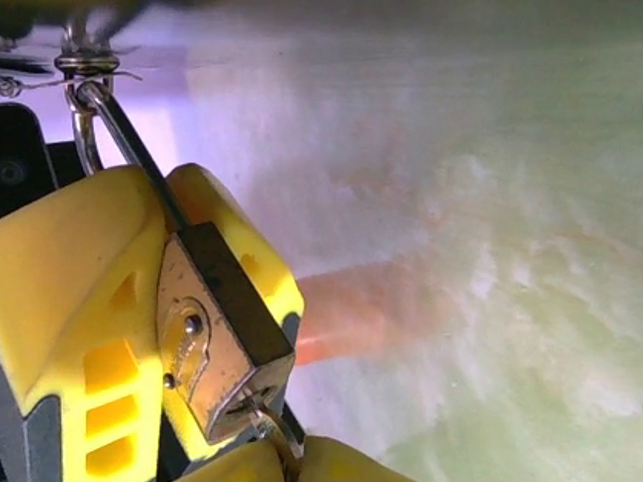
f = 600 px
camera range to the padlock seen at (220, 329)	0.087 m
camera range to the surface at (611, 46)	0.092 m
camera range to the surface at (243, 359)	0.084 m
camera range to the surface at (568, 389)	0.120 m
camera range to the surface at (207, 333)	0.089 m
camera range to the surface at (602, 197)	0.101 m
